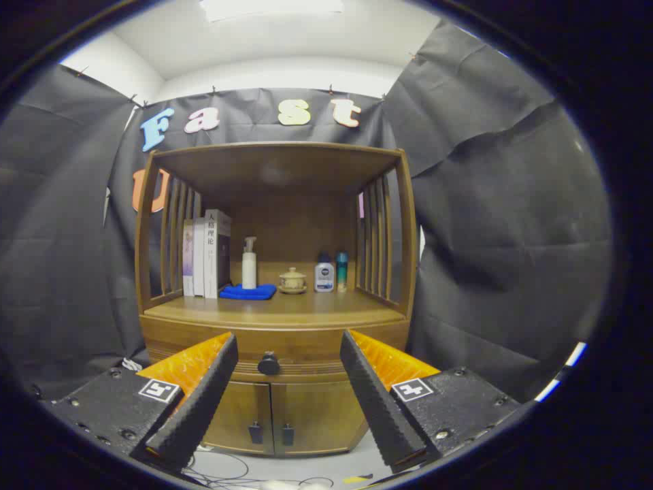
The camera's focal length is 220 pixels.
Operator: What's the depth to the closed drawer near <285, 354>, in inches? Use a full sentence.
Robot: The camera sees the closed drawer near <285, 354> at a depth of 13.2 in.
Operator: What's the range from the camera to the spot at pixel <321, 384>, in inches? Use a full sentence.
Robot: From the viewpoint of this photo, the spot at pixel <321, 384> is 13.2 in away.
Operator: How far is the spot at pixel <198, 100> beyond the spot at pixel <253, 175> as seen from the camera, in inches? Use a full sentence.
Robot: How much farther the spot at pixel <198, 100> is than the spot at pixel <253, 175> from the camera: 16.9 in.
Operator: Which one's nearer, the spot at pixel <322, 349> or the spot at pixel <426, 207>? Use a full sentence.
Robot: In this photo, of the spot at pixel <322, 349> and the spot at pixel <426, 207>, the one closer to the camera is the spot at pixel <322, 349>.
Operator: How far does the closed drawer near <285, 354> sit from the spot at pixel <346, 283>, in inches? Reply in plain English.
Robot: Straight-line distance, the spot at pixel <346, 283> to the closed drawer near <285, 354>: 16.5 in.
